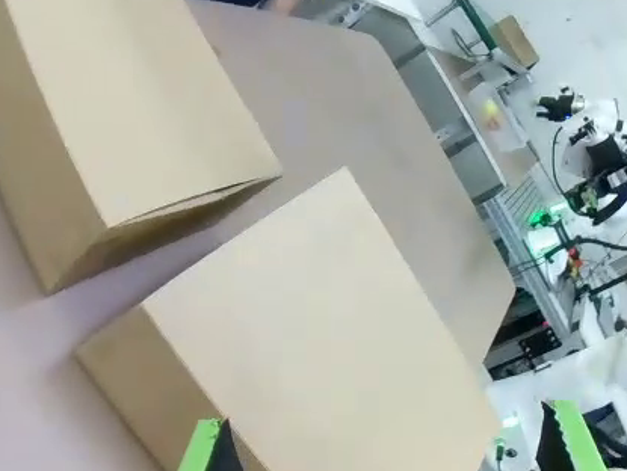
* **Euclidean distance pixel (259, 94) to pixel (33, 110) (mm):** 365
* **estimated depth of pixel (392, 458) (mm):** 334
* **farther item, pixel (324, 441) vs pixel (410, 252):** pixel (410, 252)
